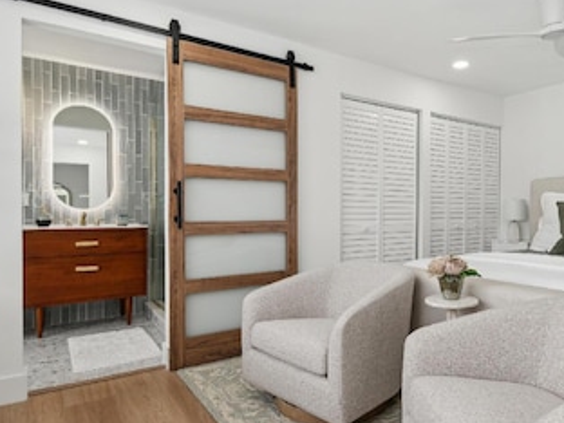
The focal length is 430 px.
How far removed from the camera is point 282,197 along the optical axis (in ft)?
12.1

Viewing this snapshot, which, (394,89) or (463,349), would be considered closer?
(463,349)

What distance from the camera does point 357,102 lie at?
4.10 metres

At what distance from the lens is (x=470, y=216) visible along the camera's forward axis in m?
4.78

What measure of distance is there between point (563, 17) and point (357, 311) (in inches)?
86.6

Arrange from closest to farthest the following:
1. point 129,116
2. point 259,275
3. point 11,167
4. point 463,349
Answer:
1. point 463,349
2. point 11,167
3. point 259,275
4. point 129,116

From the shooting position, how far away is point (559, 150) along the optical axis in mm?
4195

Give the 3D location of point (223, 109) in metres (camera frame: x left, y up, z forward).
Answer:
(0.39, 0.77, 3.45)

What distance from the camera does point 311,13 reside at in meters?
3.18

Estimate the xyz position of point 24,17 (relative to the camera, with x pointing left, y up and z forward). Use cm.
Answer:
(144, 114, 295)

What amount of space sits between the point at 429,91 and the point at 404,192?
1140mm

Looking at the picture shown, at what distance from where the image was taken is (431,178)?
14.8 feet

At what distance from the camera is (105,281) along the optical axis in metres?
4.44

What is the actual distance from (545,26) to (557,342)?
207cm

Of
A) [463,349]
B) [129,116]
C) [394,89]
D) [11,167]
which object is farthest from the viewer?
[129,116]

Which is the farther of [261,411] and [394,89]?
[394,89]

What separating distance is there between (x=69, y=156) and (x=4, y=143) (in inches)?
76.6

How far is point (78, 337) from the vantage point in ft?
13.9

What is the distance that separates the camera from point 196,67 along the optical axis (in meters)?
3.37

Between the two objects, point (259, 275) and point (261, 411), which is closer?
point (261, 411)

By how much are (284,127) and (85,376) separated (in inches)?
89.6

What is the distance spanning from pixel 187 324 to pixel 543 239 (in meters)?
3.08

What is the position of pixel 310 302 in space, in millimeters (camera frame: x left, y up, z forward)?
(-212, -584, 2763)
